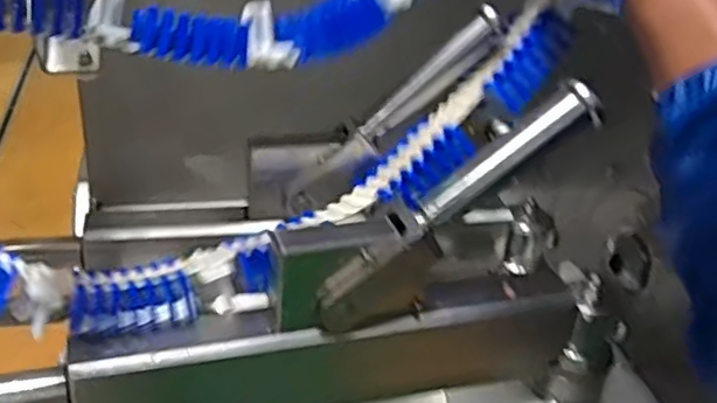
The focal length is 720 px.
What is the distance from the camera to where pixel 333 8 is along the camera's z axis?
0.469 meters

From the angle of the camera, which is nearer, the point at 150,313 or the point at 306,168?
the point at 150,313

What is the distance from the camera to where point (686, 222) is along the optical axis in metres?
0.361

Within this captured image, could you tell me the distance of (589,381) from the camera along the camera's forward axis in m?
0.533

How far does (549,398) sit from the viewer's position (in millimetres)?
547

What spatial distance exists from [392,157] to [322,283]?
0.407ft

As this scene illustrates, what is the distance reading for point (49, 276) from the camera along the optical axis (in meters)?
0.401

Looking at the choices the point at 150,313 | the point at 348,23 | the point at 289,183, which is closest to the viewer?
the point at 150,313

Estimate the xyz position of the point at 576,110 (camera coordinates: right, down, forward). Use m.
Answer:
(0.113, -0.050, 0.419)

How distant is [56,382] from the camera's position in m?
0.394

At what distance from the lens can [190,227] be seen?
0.519m

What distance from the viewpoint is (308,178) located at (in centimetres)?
51.5

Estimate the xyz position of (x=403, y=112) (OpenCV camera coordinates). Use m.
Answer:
(0.028, -0.062, 0.513)

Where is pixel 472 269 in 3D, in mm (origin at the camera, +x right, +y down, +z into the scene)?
(85, 53, 603)

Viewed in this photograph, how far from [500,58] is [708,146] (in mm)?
173

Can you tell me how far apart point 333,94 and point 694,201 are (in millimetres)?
410

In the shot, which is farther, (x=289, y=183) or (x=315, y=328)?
(x=289, y=183)

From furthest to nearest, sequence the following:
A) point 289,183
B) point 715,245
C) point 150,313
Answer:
point 289,183 → point 150,313 → point 715,245

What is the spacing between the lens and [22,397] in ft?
1.272

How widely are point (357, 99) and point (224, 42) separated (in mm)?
307

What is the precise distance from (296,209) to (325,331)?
0.389ft

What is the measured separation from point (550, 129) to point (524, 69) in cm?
9.0

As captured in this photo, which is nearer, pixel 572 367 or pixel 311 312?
pixel 311 312
